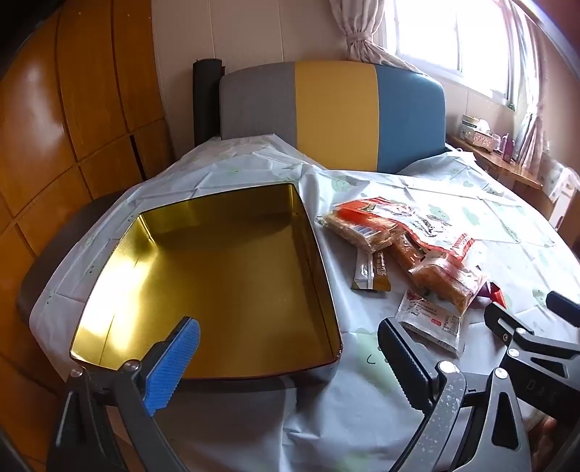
Query: Which has the larger depth value, the surface at <272, 271> or the surface at <288, 66>?
[A] the surface at <288, 66> [B] the surface at <272, 271>
Result: [A] the surface at <288, 66>
Query: Which has the larger depth value, the surface at <248, 239> or the surface at <342, 295>?
[A] the surface at <342, 295> [B] the surface at <248, 239>
Result: [B] the surface at <248, 239>
Query: Which has the larger depth value, the surface at <248, 166> or the surface at <392, 275>?
[A] the surface at <248, 166> [B] the surface at <392, 275>
Result: [A] the surface at <248, 166>
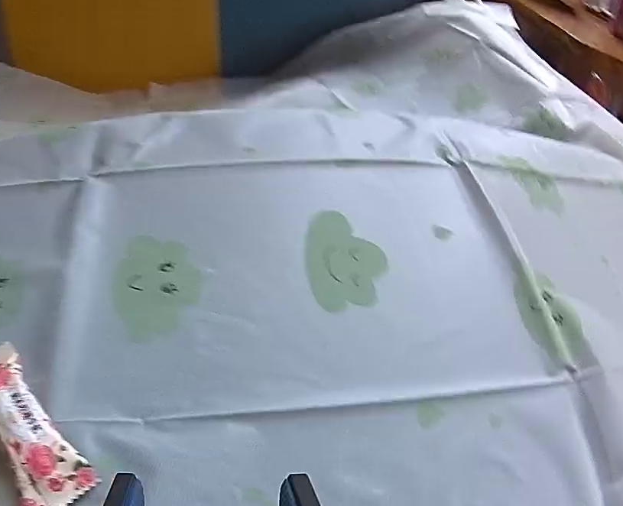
Query: Which has the larger depth value, the surface at <226, 262> or the surface at <264, 373>?
[A] the surface at <264, 373> [B] the surface at <226, 262>
Result: [B] the surface at <226, 262>
Query: Which has the larger depth value, the surface at <352, 30> or the surface at <402, 281>?
[A] the surface at <402, 281> [B] the surface at <352, 30>
Result: [B] the surface at <352, 30>
Query: Which has the larger depth value, the surface at <280, 56> or the surface at <0, 364>?
[A] the surface at <280, 56> [B] the surface at <0, 364>
Result: [A] the surface at <280, 56>
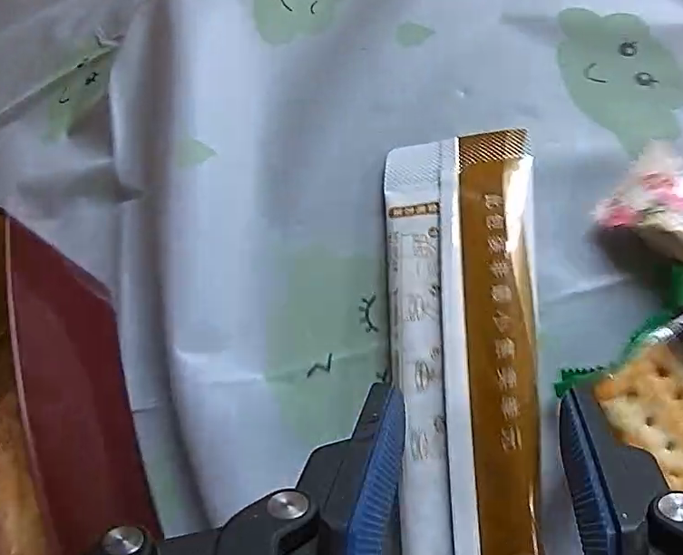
Query: Which has the larger depth value, the surface at <591, 317> or the surface at <293, 147>?
[A] the surface at <591, 317> [B] the surface at <293, 147>
Result: [B] the surface at <293, 147>
Query: Which has the larger depth value, the surface at <331, 203> or the surface at <91, 67>?
[A] the surface at <91, 67> [B] the surface at <331, 203>
Result: [A] the surface at <91, 67>
Query: Which has the larger depth value, the surface at <68, 134> or the surface at <619, 550>?
[A] the surface at <619, 550> [B] the surface at <68, 134>
Result: [B] the surface at <68, 134>
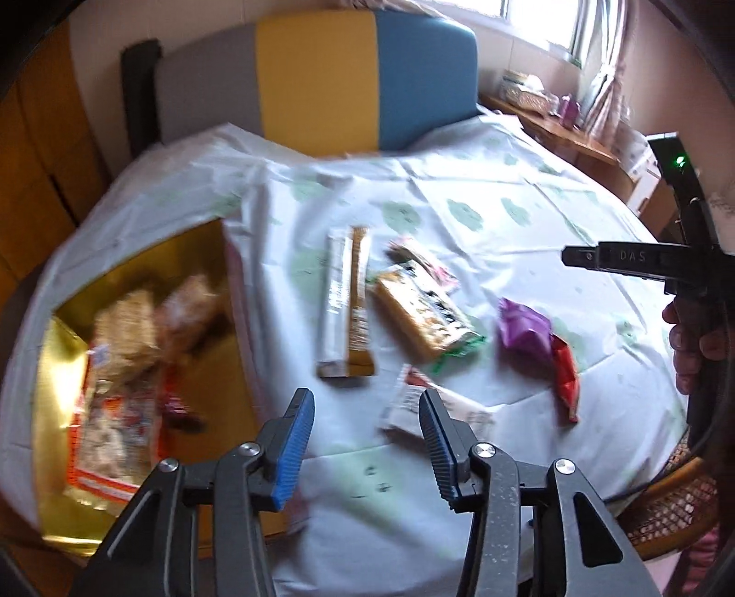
Query: Which has the larger depth value, the surface at <434, 187> or the surface at <188, 415>?
[A] the surface at <188, 415> [B] the surface at <434, 187>
Result: [B] the surface at <434, 187>
Query: Which has the larger depth value, the surface at <243, 203> or the surface at <275, 109>?
[A] the surface at <243, 203> [B] the surface at <275, 109>
Result: [B] the surface at <275, 109>
Query: Which has the larger depth value, the surface at <236, 343> or the surface at <333, 209>?
[A] the surface at <333, 209> [B] the surface at <236, 343>
Result: [A] the surface at <333, 209>
